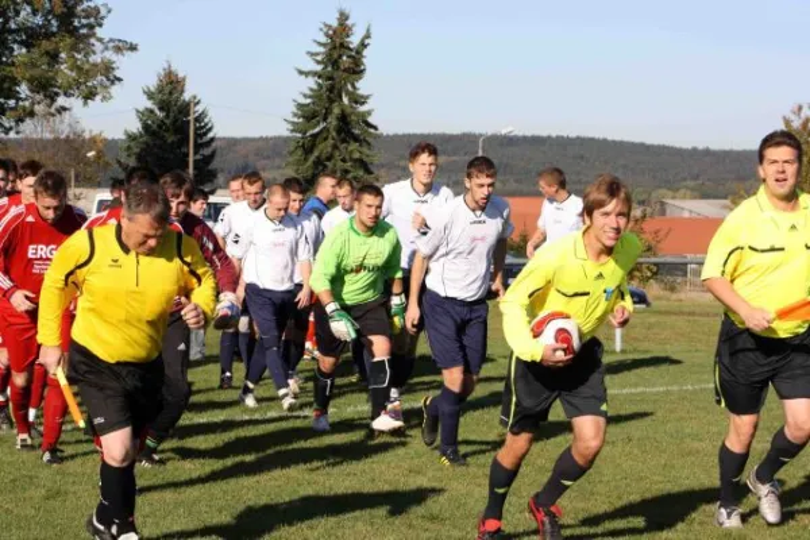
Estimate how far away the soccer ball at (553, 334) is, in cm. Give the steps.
Edges: (532, 321), (581, 345)
Physical size ≈ 27.5 cm
Apparent size = √((581 - 532)² + (345 - 321)²) = 55 px
Focal length ≈ 1240 px
Depth = focal length · physical size / apparent size = 1240 · 27.5 / 55 = 620.0 cm
